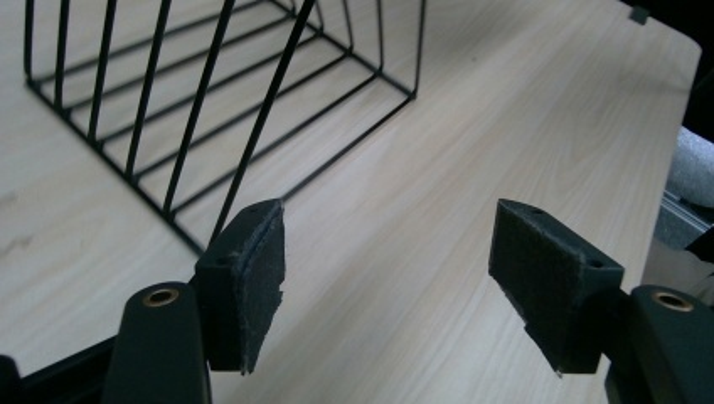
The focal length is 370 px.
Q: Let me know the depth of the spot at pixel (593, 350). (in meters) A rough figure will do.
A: About 0.07 meters.
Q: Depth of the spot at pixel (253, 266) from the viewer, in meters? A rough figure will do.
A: About 0.07 meters.
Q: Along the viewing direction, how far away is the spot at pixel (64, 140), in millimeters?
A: About 202 millimeters.
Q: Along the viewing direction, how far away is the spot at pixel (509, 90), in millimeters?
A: About 318 millimeters.
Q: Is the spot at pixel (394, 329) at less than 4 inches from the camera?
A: No.
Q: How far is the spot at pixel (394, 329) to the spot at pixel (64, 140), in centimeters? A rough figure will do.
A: About 21 centimeters.
